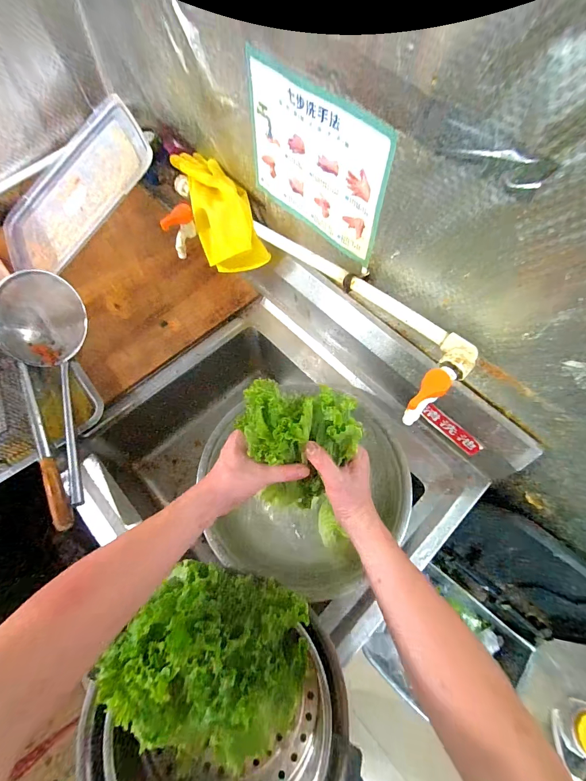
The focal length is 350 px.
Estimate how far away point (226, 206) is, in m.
0.626
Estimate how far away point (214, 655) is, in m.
0.348
